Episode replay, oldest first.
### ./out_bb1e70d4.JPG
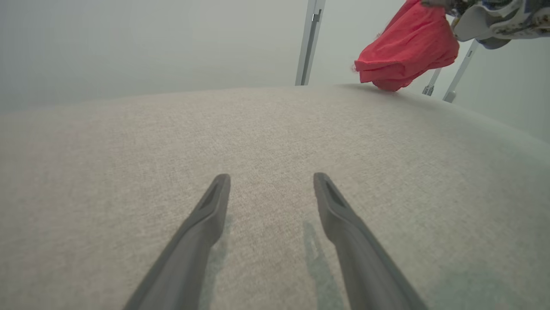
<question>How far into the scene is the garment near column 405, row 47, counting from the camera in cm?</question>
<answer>Roughly 34.5 cm.</answer>
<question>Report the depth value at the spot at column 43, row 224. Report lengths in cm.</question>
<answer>Roughly 9.8 cm.</answer>
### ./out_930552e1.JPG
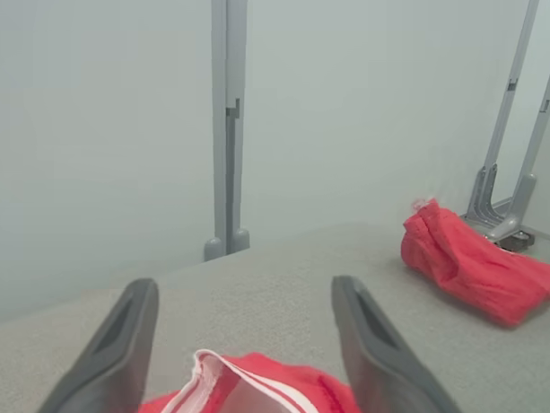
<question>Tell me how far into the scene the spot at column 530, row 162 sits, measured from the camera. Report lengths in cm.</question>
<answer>Roughly 130.8 cm.</answer>
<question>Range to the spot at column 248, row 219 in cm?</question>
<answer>Roughly 90.6 cm.</answer>
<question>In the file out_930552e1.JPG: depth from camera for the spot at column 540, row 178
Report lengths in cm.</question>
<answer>Roughly 129.8 cm.</answer>
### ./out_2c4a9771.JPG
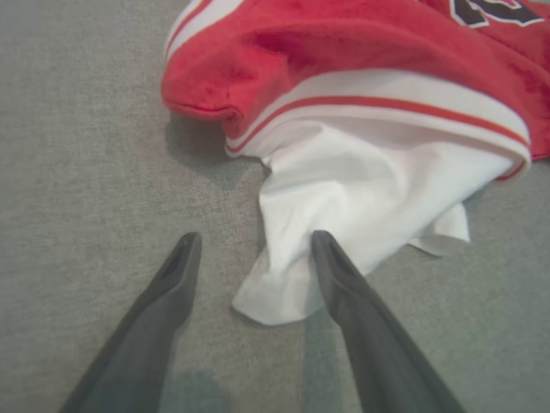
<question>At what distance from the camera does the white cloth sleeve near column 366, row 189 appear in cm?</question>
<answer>Roughly 11.5 cm.</answer>
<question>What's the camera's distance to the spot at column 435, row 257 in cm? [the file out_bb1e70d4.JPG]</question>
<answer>Roughly 11.6 cm.</answer>
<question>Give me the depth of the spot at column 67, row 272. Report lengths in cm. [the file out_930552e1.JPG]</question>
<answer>Roughly 69.7 cm.</answer>
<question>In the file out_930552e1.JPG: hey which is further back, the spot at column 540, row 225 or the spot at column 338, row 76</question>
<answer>The spot at column 540, row 225.</answer>
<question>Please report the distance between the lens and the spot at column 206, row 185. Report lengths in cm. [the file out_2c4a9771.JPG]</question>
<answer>Roughly 10.9 cm.</answer>
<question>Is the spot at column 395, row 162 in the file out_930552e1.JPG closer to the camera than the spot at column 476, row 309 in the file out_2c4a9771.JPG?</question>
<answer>No.</answer>
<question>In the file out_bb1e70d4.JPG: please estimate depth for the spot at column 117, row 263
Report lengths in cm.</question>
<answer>Roughly 8.9 cm.</answer>
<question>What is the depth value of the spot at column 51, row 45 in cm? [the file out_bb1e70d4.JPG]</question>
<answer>Roughly 39.1 cm.</answer>
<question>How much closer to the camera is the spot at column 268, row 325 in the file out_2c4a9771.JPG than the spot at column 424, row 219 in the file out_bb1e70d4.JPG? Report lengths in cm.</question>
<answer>4.0 cm.</answer>
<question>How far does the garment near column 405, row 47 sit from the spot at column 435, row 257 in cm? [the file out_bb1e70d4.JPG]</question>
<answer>Roughly 36.2 cm.</answer>
